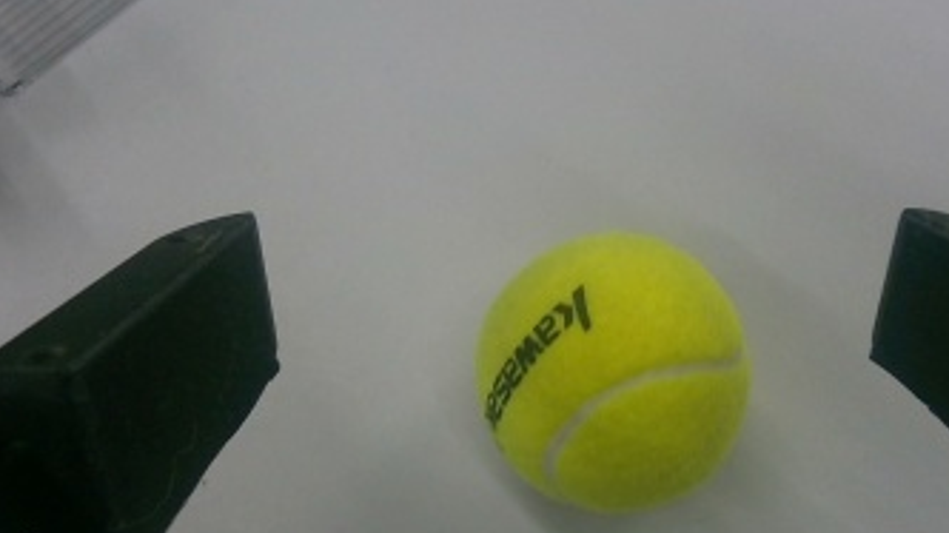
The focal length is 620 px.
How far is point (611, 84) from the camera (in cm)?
23.1
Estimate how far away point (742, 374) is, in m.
0.14
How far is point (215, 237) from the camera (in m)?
0.08
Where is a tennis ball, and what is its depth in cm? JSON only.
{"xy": [611, 363], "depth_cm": 12.4}
